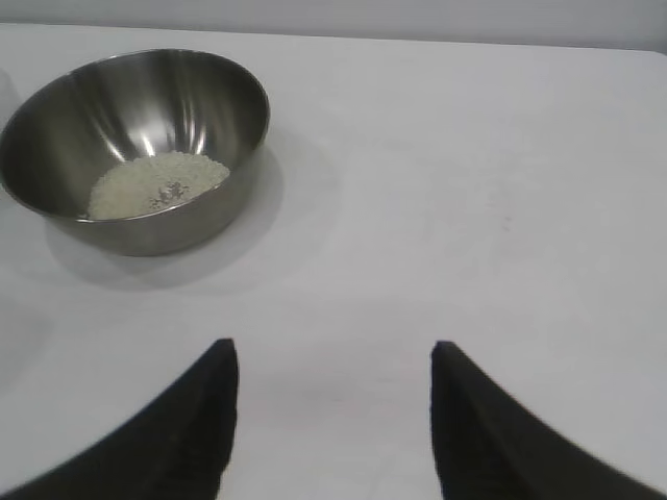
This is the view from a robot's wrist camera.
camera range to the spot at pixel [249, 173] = 0.410 meters.
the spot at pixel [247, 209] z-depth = 0.468 meters.
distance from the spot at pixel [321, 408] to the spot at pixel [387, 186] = 0.213 meters.
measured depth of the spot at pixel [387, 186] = 0.479 meters.
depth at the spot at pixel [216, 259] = 0.431 meters.
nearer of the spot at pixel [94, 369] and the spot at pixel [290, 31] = The spot at pixel [94, 369].
